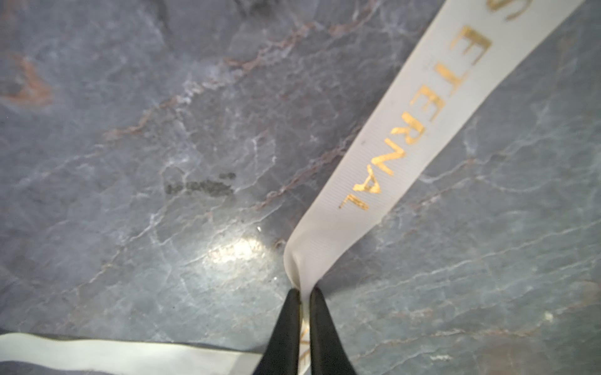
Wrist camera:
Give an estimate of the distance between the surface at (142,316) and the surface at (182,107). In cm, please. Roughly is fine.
10 centimeters
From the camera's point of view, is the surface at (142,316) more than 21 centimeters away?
No
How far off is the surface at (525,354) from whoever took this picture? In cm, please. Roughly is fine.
11 centimeters
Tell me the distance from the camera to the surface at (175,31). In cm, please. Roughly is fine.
6 centimeters
